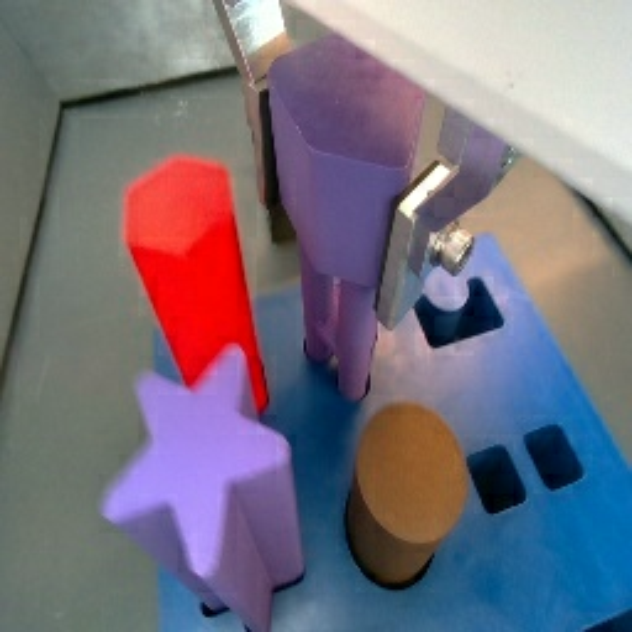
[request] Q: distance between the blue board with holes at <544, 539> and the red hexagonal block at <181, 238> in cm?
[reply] Roughly 18.4 cm
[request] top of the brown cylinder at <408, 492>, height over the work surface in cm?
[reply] Roughly 10.1 cm
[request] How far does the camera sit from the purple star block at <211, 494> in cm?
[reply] Roughly 8.7 cm
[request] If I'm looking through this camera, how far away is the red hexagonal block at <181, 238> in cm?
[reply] Roughly 12.5 cm
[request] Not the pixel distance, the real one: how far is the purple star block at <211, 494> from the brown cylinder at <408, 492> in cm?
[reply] Roughly 7.7 cm
